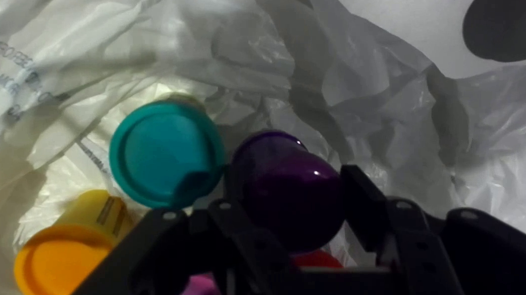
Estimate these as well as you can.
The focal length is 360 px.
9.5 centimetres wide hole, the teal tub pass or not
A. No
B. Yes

B.

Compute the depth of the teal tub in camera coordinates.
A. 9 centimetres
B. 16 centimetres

B.

